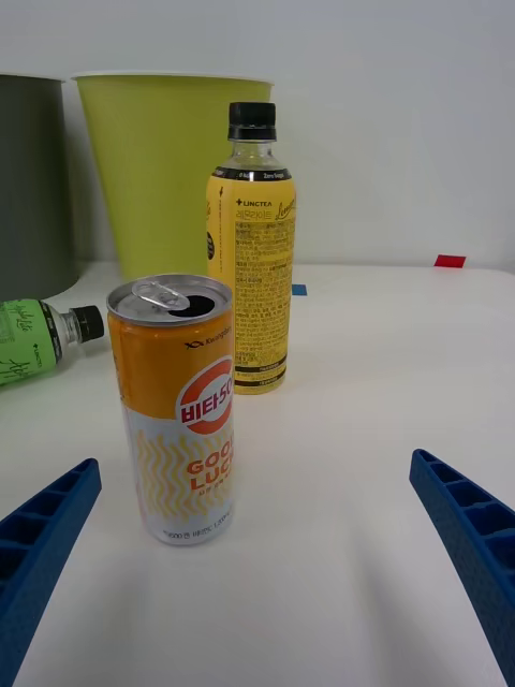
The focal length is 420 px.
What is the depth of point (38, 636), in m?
0.183
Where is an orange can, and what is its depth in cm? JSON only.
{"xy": [180, 411], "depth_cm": 17.5}
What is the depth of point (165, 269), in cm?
45.8
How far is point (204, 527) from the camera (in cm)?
21.7
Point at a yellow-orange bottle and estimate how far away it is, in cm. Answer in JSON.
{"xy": [250, 252], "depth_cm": 28.1}
